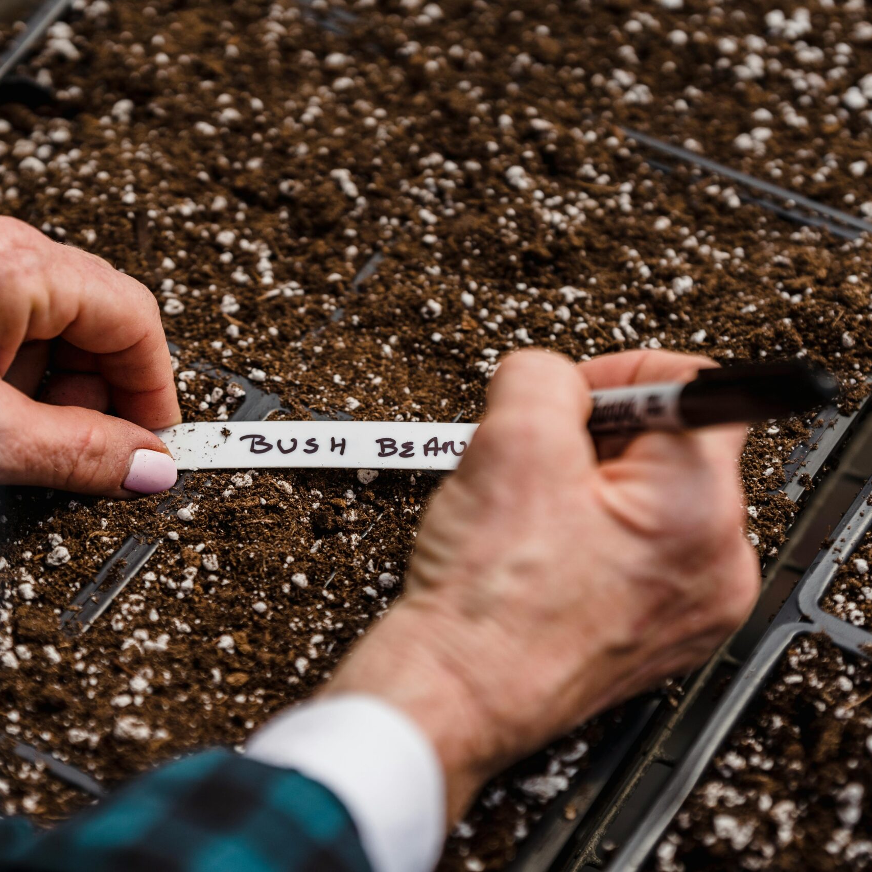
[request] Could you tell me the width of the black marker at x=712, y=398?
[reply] 1.4 centimetres
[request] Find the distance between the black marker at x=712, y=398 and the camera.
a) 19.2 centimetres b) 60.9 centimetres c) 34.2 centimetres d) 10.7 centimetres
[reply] c) 34.2 centimetres
